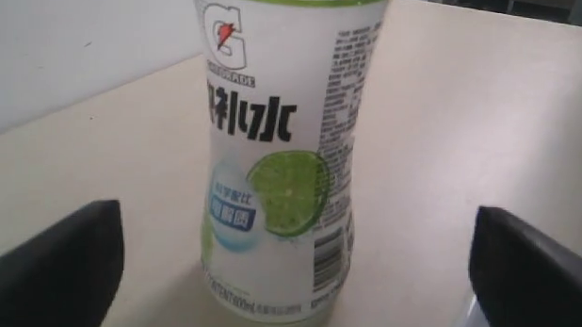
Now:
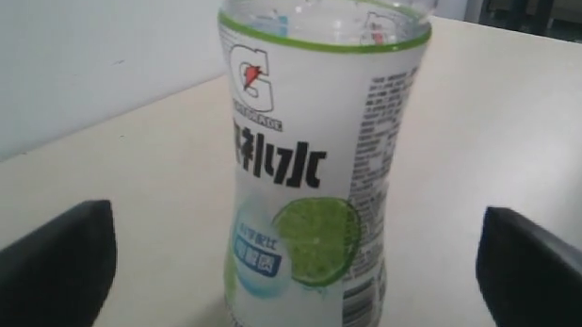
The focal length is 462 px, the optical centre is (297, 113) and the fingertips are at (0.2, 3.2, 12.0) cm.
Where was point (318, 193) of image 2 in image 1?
[289, 147]
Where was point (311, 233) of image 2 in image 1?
[283, 185]
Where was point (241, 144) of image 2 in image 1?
[215, 104]
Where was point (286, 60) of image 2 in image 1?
[259, 16]
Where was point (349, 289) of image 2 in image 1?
[320, 238]
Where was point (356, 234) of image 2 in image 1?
[325, 185]
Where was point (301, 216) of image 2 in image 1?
[274, 170]
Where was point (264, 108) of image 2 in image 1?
[237, 66]
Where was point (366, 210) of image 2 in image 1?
[335, 162]
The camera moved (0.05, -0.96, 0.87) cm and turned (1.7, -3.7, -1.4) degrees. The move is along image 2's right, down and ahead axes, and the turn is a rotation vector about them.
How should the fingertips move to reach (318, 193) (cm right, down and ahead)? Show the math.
In image 1: (289, 147)
Lens distortion: small
Without the rotation = (289, 147) rotated by (-1.7, 3.7, 1.4) degrees = (318, 161)
Disparity in y = 161 - 193 = -32 px
Pixels from centre = 161 - 113 = 48 px
Depth = (focal length · move down - pixels from centre · move ahead) / disparity = (462 · (-0.96) - 48 · 0.87) / (-32) = (-443.52 - 41.76) / (-32) = -485.28 / (-32) = 15.2 cm
Right of the camera = (x - centre x) · depth / focal length = (318 - 297) · 15.2 / 462 = 0.7 cm
Down from the camera = (y - centre y) · depth / focal length = (193 - 113) · 15.2 / 462 = 2.6 cm
From the fingertips = (right, down, depth) - fingertips = (0.7, 2.6, 15.2) - (0.2, 3.2, 12.0) = (0.5, -0.6, 3.2) cm
Between the fingers? no
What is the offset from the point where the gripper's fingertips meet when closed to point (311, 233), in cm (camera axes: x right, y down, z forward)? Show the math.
In image 1: (283, 185)
Lens distortion: small
Without the rotation = (283, 185) rotated by (-1.7, 3.7, 1.4) degrees = (311, 199)
Disparity in y = 199 - 233 = -34 px
Pixels from centre = 199 - 113 = 86 px
Depth = (focal length · move down - pixels from centre · move ahead) / disparity = (462 · (-0.96) - 86 · 0.87) / (-34) = (-443.52 - 74.82) / (-34) = -518.34 / (-34) = 15.2 cm
Right of the camera = (x - centre x) · depth / focal length = (311 - 297) · 15.2 / 462 = 0.5 cm
Down from the camera = (y - centre y) · depth / focal length = (233 - 113) · 15.2 / 462 = 3.9 cm
From the fingertips = (right, down, depth) - fingertips = (0.5, 3.9, 15.2) - (0.2, 3.2, 12.0) = (0.3, 0.7, 3.2) cm
Between the fingers? no
